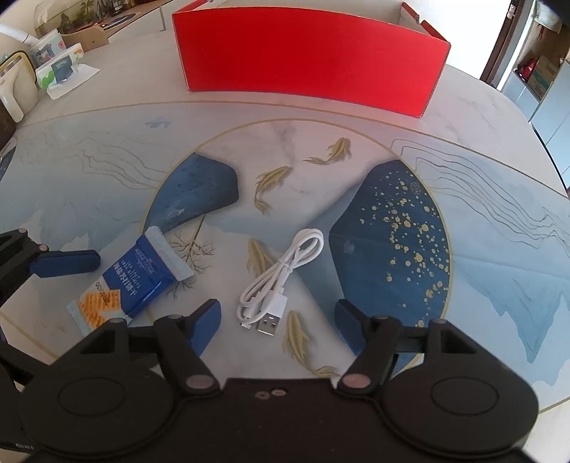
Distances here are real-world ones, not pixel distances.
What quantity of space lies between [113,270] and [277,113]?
209 mm

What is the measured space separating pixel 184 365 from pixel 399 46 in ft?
0.930

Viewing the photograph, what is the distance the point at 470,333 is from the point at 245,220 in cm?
19.3

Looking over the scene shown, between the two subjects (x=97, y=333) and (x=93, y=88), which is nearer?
(x=97, y=333)

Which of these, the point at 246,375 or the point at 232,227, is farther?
the point at 232,227

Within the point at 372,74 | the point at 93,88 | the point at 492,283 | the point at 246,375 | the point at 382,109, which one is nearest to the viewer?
the point at 246,375

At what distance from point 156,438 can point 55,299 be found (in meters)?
0.207

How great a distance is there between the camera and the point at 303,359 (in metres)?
0.151

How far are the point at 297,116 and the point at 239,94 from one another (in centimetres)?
7.8

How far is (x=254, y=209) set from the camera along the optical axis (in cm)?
19.8

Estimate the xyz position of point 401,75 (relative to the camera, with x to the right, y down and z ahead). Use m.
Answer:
(0.124, -0.172, 0.210)

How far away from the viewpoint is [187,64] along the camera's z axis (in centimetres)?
23.3

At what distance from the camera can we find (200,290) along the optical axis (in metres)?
0.170

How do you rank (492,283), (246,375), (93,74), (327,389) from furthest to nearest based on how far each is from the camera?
(93,74)
(492,283)
(246,375)
(327,389)

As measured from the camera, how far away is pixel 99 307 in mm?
145

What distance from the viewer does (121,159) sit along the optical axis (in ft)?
0.737

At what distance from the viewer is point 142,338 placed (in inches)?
3.11

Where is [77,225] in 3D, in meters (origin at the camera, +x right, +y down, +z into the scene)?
(-0.185, -0.016, 0.191)

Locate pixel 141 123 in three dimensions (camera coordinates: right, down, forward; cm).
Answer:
(-15.6, -13.6, 24.9)

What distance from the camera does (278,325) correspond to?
161 mm

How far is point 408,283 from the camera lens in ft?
0.565

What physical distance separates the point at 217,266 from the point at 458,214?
20.9 centimetres
